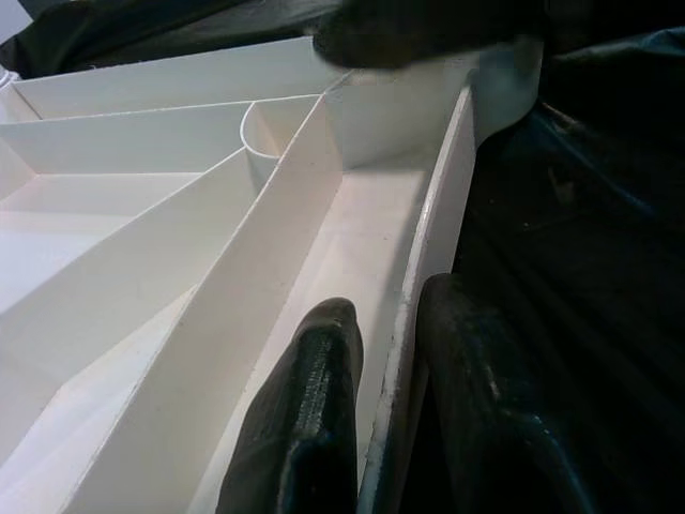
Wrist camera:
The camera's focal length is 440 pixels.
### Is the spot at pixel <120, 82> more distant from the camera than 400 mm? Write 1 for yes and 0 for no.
0

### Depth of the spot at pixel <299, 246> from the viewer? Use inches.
6.7 in

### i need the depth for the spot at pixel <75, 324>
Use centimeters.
15.3 cm

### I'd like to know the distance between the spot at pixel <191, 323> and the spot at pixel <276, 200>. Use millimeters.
59 mm

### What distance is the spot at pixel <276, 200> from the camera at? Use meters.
0.156 m

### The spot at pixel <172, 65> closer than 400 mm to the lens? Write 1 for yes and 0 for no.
1

